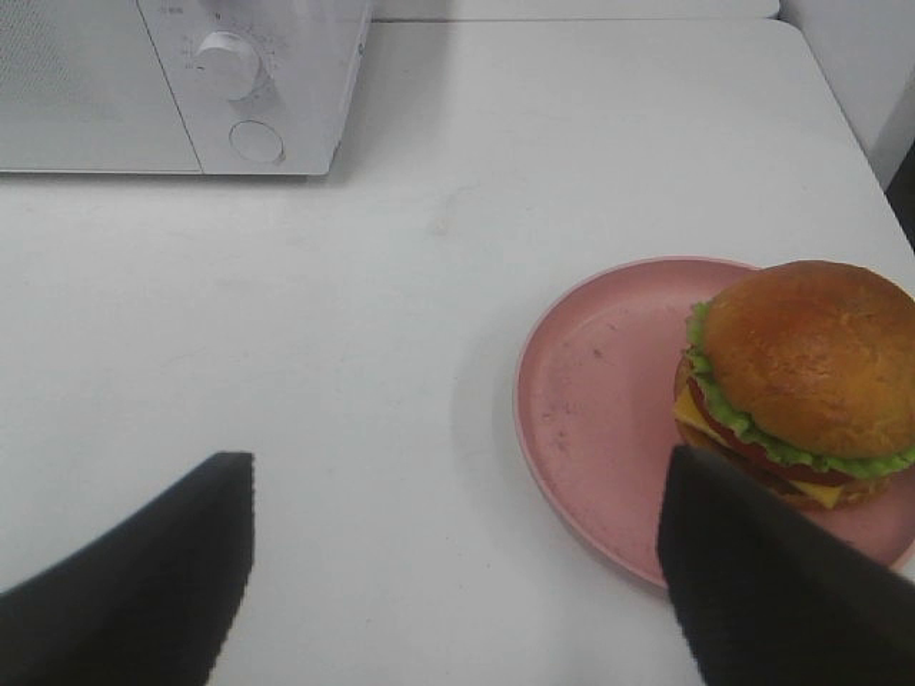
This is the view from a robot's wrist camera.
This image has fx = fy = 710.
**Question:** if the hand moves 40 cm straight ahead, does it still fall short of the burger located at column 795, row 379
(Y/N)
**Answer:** N

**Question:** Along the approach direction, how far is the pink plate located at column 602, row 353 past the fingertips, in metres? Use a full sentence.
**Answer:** The axial distance from the jaws to the pink plate located at column 602, row 353 is 0.279 m.

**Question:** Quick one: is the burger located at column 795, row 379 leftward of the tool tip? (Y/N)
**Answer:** N

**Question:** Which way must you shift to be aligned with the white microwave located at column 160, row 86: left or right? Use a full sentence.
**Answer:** Measured against the claw, the white microwave located at column 160, row 86 lies left.

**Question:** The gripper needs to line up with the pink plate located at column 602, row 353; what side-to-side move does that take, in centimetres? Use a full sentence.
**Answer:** The left/right displacement of the pink plate located at column 602, row 353 relative to the tool tip is 9.1 cm to the right.

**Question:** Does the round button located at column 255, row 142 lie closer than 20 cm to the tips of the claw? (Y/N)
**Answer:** N

